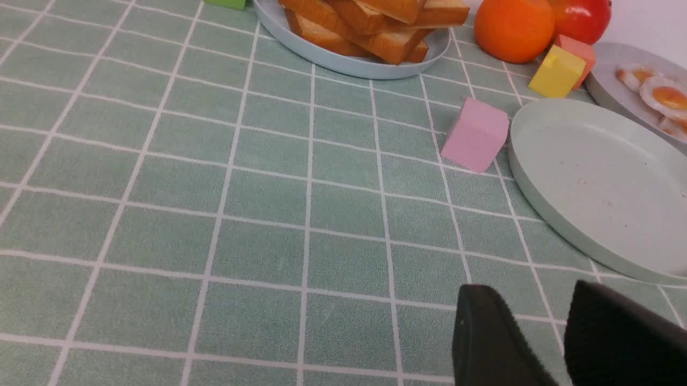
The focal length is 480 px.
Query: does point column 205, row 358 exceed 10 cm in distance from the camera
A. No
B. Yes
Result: B.
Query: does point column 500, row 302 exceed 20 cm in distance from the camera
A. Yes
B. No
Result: B.
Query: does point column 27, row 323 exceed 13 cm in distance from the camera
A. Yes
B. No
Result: A.
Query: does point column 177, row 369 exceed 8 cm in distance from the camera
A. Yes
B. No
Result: A.
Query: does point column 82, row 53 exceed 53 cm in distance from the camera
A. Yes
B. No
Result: B.
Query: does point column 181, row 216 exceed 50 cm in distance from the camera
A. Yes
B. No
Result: B.
